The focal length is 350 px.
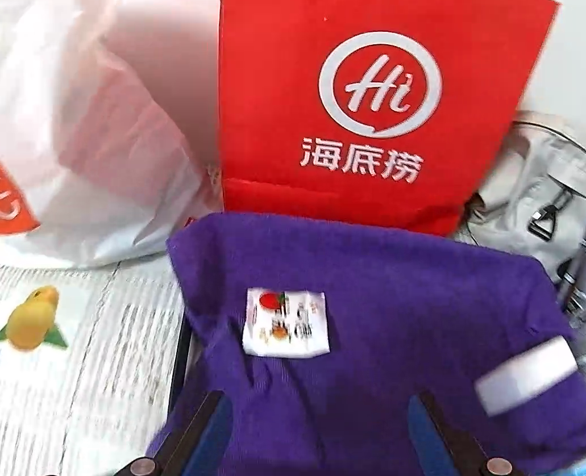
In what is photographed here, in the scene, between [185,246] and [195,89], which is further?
[195,89]

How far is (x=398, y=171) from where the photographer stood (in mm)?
276

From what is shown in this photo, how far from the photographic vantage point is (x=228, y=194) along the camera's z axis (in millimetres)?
310

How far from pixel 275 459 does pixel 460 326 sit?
0.631 ft

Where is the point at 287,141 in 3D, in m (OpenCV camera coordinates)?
(-0.005, -0.076, 0.266)

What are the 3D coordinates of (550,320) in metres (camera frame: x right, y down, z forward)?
(0.245, 0.067, 0.260)

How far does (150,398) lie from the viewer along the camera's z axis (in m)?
0.211

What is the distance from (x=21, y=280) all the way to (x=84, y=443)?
174 millimetres

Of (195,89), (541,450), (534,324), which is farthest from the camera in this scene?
(195,89)

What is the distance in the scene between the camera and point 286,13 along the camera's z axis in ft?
0.630

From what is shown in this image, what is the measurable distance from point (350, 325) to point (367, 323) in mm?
14

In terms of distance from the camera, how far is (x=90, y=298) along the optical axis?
10.19 inches

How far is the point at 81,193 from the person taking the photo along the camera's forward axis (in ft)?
0.657

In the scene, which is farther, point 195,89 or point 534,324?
point 195,89

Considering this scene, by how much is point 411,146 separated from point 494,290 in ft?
0.545

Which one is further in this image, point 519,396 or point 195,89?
point 195,89

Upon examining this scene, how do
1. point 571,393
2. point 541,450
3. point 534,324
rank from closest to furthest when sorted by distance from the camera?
point 541,450 → point 571,393 → point 534,324

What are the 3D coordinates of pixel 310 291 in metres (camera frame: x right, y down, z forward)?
(0.014, 0.043, 0.281)

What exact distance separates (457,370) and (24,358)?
0.357 metres

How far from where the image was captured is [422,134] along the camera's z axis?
0.816ft

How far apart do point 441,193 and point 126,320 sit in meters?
0.284

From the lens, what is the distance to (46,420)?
184 millimetres

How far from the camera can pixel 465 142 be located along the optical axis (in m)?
0.250
